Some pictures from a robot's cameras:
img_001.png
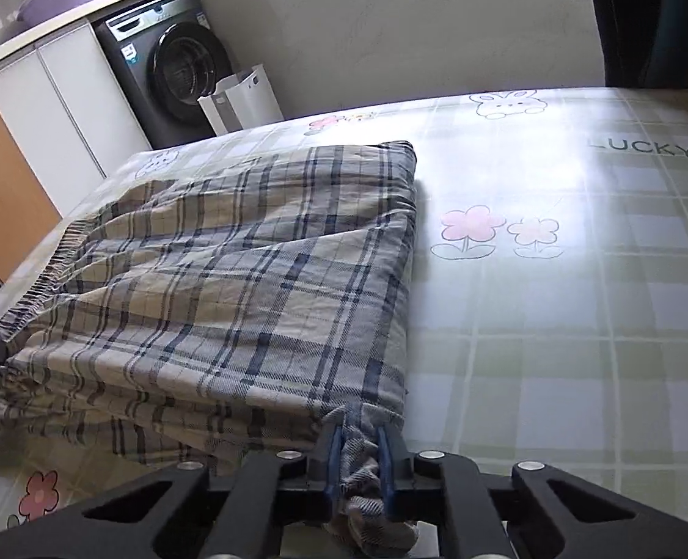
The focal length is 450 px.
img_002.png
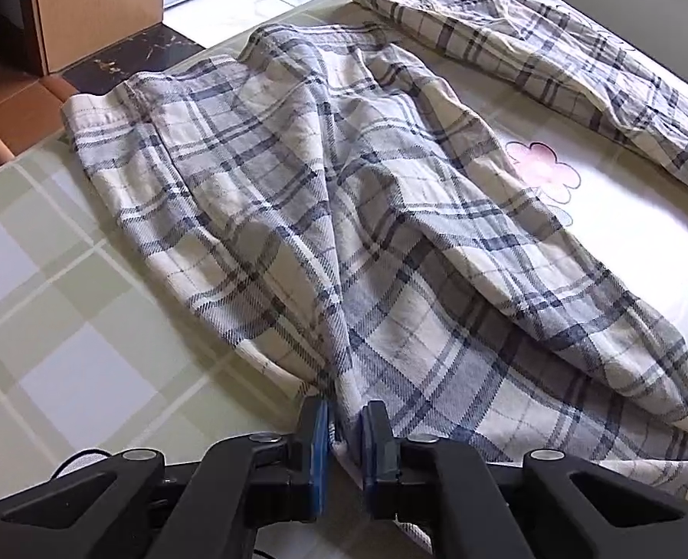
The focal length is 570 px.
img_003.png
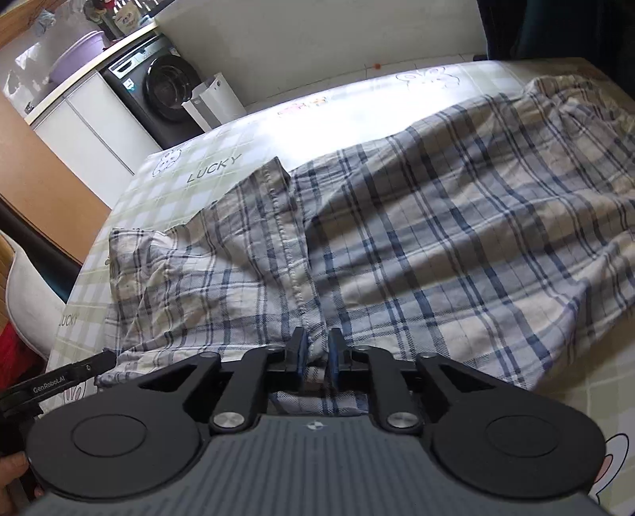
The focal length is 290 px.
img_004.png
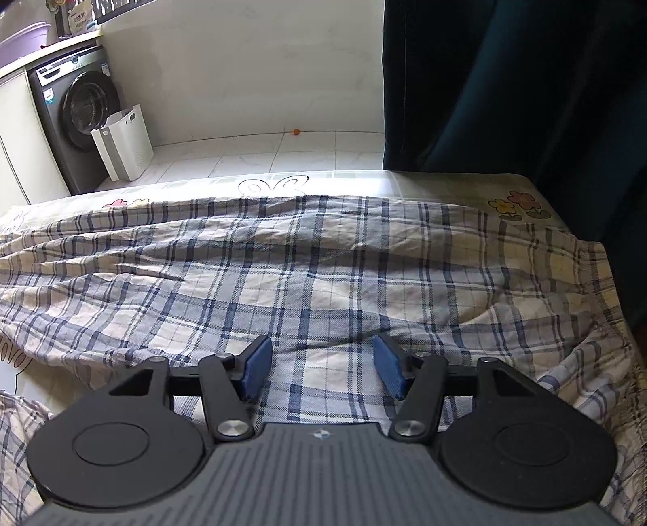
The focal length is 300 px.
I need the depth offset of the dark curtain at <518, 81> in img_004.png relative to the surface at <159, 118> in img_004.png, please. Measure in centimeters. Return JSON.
{"result_cm": -138.8}

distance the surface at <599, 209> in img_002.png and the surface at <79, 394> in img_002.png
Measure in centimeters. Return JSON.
{"result_cm": 25.6}

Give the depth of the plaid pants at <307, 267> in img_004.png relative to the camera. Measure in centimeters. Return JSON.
{"result_cm": 22.8}

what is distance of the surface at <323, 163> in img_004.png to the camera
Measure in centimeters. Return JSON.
{"result_cm": 139.5}

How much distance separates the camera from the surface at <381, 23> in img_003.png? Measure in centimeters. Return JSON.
{"result_cm": 128.3}

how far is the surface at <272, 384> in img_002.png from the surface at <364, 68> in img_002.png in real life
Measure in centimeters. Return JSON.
{"result_cm": 18.9}

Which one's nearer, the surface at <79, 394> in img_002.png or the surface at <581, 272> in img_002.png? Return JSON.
{"result": "surface at <79, 394> in img_002.png"}

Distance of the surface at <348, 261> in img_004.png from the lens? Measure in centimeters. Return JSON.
{"result_cm": 22.8}

